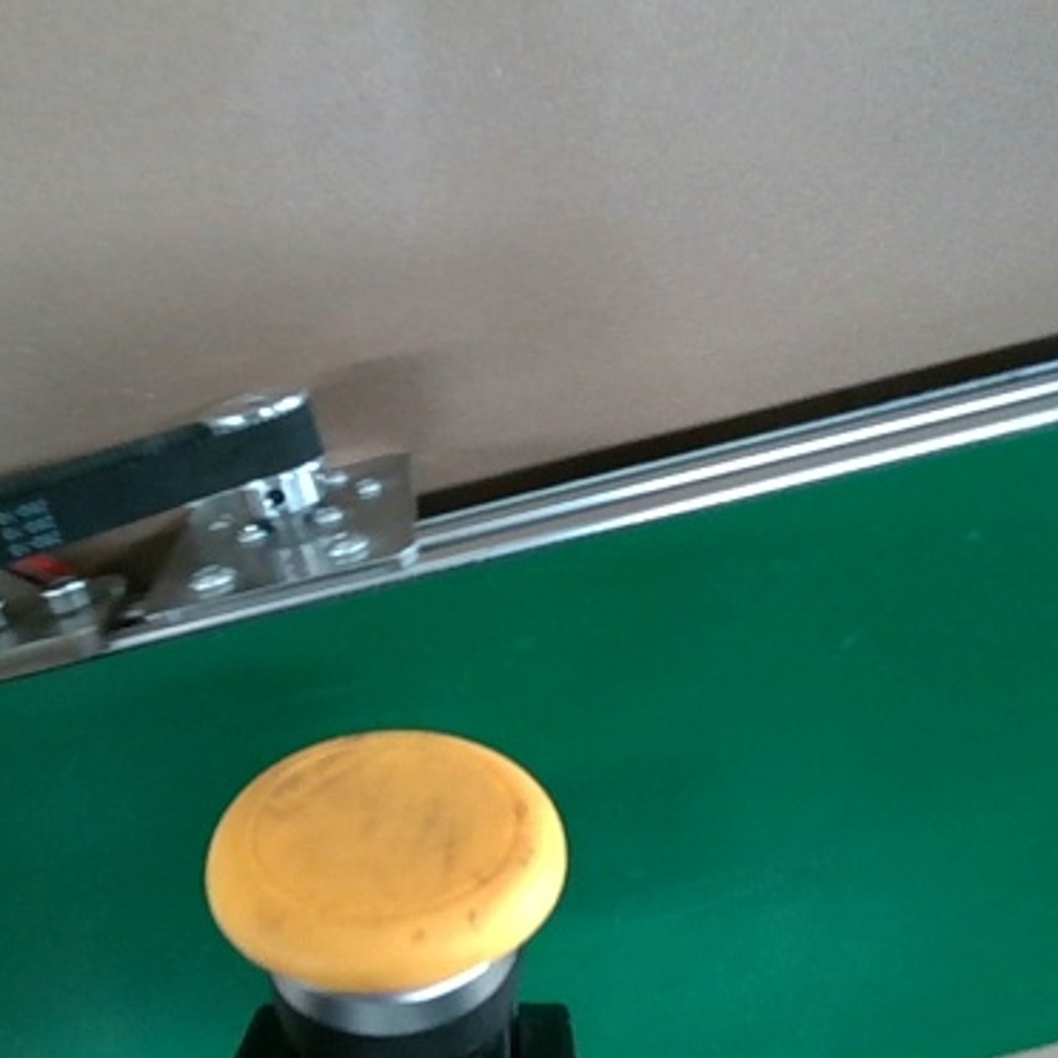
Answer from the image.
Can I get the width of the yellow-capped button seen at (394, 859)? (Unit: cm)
Close to 3.8 cm.
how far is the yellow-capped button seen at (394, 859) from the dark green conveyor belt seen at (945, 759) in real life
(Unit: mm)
approx 137 mm
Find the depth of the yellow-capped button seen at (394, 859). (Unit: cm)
It's about 11.7 cm away.
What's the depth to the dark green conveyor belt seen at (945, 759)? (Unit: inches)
Around 8.4 in.
